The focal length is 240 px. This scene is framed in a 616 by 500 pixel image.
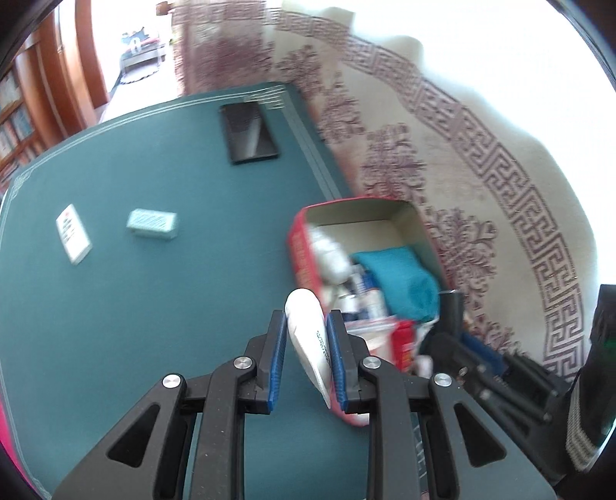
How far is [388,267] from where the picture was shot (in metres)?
0.26

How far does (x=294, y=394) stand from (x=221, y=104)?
1.658 feet

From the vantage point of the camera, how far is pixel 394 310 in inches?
9.33

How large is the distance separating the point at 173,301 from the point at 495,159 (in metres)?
0.37

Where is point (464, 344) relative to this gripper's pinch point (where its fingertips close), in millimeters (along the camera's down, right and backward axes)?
(32, 121, -13)

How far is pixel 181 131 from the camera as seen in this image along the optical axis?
0.34 m

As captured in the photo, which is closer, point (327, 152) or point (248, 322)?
point (248, 322)

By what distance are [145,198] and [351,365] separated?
347mm

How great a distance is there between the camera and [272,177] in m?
0.34

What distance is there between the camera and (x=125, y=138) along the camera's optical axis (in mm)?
312

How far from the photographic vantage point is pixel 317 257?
26.0 centimetres

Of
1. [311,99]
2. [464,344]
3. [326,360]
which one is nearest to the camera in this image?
[326,360]

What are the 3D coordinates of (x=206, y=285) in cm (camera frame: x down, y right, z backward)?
(3.4, -11.8, -26.8)

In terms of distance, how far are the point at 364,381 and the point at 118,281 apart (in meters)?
0.31

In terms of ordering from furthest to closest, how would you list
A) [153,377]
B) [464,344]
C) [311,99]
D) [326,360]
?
[311,99], [153,377], [464,344], [326,360]

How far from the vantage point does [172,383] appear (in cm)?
6.3

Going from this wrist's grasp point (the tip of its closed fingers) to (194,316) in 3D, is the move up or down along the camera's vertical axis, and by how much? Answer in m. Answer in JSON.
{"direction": "down", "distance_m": 0.034}

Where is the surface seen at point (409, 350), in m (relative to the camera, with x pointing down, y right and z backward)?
(0.097, 0.108, -0.216)

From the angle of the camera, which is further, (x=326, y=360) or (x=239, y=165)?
(x=239, y=165)

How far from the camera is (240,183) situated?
32.8 centimetres

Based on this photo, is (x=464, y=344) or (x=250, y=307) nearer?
(x=464, y=344)

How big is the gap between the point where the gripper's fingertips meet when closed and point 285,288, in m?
0.16

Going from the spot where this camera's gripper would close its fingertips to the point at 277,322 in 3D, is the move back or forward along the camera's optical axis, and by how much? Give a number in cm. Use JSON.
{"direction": "back", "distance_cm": 2.1}

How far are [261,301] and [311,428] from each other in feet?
0.55

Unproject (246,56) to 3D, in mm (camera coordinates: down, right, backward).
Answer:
(-416, -120, -353)

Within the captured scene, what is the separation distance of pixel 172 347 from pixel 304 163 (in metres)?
0.33

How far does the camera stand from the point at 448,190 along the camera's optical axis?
0.22m
